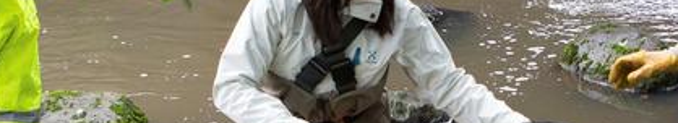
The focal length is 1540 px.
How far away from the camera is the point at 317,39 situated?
344 cm

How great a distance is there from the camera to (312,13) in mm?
3377

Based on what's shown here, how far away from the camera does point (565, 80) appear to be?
7.28 meters

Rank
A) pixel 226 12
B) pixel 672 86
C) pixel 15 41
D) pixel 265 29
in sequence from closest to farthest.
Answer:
1. pixel 265 29
2. pixel 15 41
3. pixel 672 86
4. pixel 226 12

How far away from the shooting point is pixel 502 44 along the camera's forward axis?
793cm

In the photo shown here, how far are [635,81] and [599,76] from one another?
363 cm

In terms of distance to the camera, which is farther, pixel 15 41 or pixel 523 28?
pixel 523 28

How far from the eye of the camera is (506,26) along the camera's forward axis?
829cm

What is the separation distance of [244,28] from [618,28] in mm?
4551

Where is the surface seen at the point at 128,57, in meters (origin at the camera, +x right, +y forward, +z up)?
(-1.06, 7.90, 0.02)

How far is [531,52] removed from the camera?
776 centimetres

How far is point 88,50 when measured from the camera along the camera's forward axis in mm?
8089

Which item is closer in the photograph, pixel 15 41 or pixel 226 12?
pixel 15 41

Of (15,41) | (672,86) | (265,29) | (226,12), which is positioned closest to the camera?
(265,29)

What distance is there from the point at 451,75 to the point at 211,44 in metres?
4.46

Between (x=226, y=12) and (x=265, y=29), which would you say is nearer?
(x=265, y=29)

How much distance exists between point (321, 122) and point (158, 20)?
504 cm

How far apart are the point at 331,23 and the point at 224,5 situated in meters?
5.58

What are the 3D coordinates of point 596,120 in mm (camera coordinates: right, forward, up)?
(1125, 6668, -261)

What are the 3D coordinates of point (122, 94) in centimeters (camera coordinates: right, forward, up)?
(-96, 700, -15)

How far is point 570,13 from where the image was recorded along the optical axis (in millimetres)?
8615

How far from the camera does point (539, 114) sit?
6.81 meters

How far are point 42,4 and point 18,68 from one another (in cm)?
506
